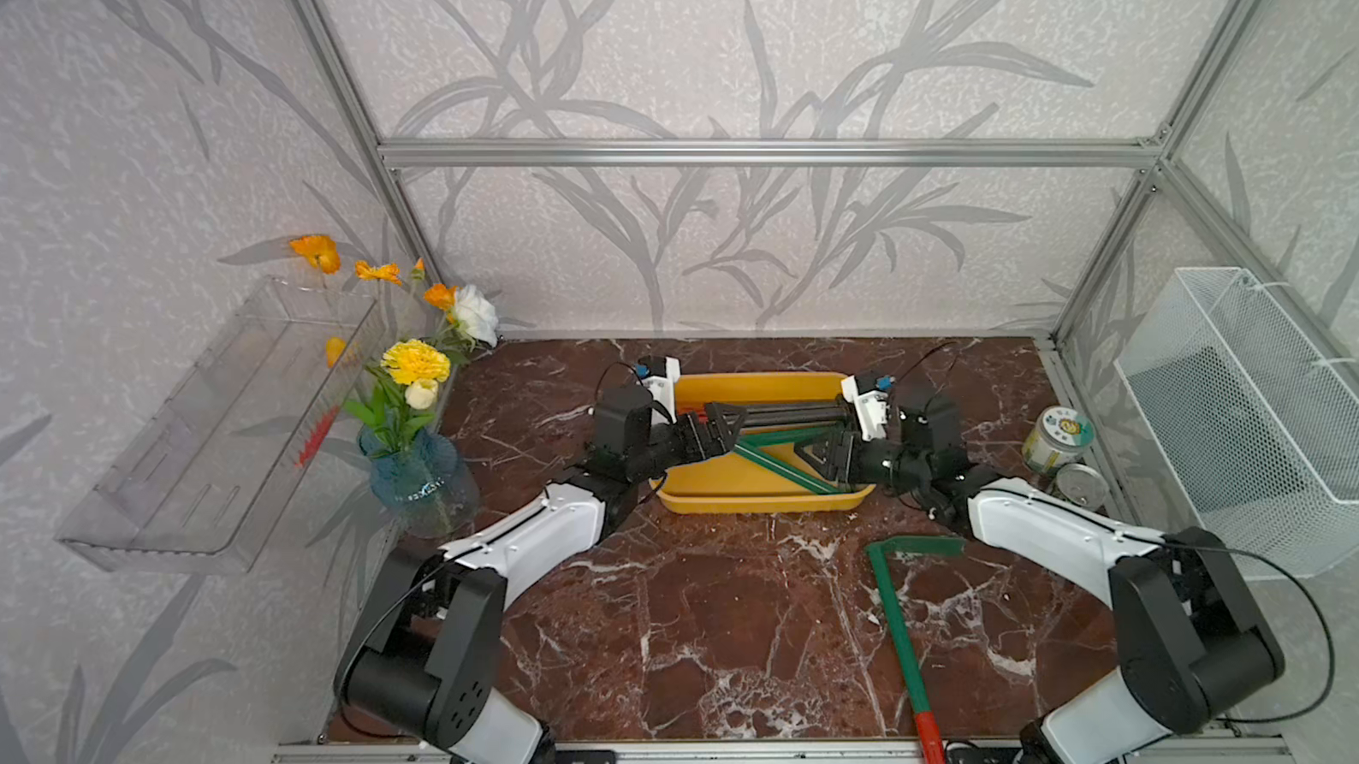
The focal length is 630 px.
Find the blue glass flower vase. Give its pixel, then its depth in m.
(421, 483), 0.881 m
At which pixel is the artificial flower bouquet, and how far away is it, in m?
(418, 359), 0.772 m
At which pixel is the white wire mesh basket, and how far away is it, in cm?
(1306, 494), 60.8 cm
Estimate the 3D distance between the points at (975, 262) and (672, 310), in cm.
57.6
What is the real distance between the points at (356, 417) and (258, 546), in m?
0.284
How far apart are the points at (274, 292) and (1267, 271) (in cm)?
123.3
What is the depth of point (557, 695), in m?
0.821
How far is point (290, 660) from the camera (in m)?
0.807
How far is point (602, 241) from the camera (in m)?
1.114
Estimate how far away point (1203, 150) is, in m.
0.911
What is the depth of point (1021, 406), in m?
1.125
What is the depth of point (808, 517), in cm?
98.9
